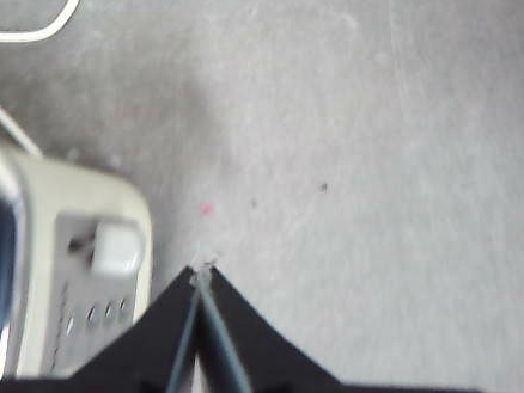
Input: Looking at a transparency of this image from the side where it reads correctly, is the pale knob to the right or left?
Output: Left.
Input: Because of the pale knob, which side of the frame is the safe lane, left or right?
Output: Right.
